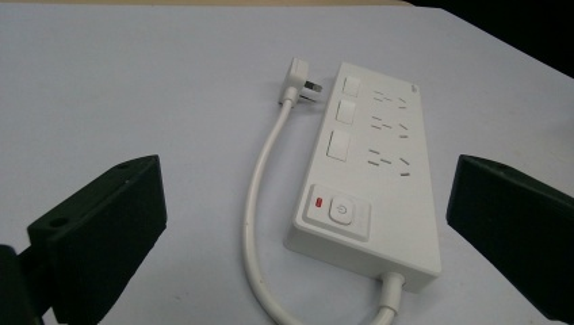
**Need to know the nearer one: the plug at (302, 83) or point (429, 222).**
Point (429, 222).

**Is the power strip at (368, 165) farther from the camera than point (186, 45), or is it the other way around?**
Point (186, 45).

**Say the depth of point (532, 107). Use cm.**
39 centimetres.

